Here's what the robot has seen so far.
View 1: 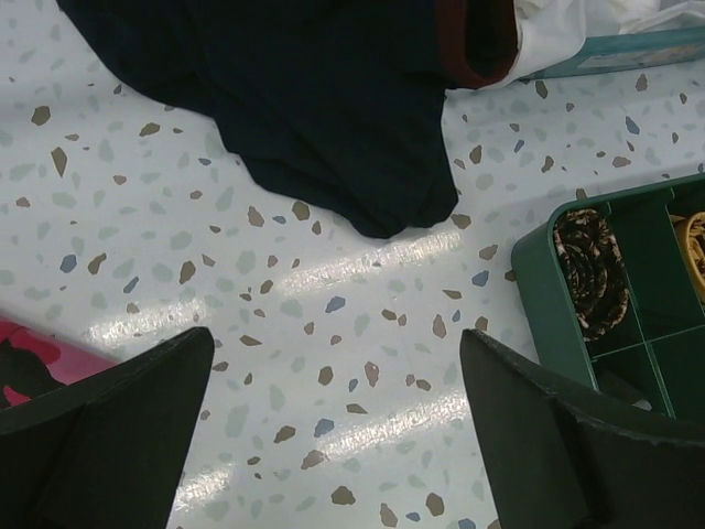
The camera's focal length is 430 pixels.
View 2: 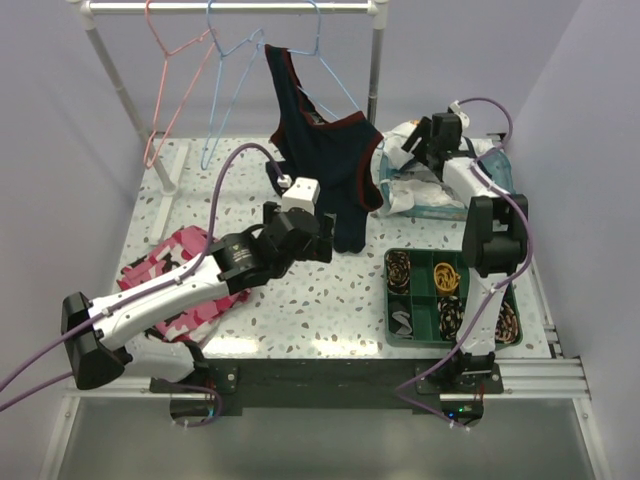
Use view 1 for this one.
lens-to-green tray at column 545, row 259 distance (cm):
32.6
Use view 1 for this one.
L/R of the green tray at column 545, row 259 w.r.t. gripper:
right
